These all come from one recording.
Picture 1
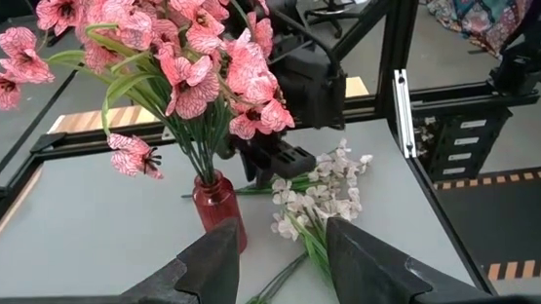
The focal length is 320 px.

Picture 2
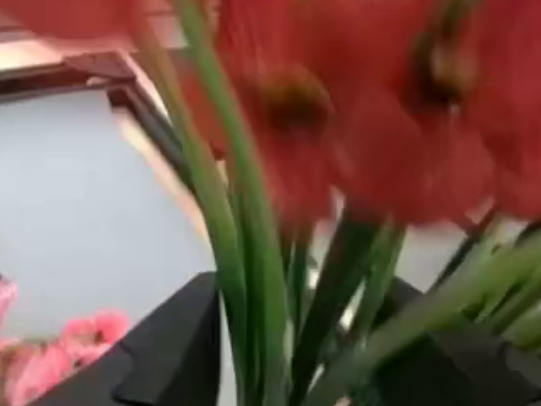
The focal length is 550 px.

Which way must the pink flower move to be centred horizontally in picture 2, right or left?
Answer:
right
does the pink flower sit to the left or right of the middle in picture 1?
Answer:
left
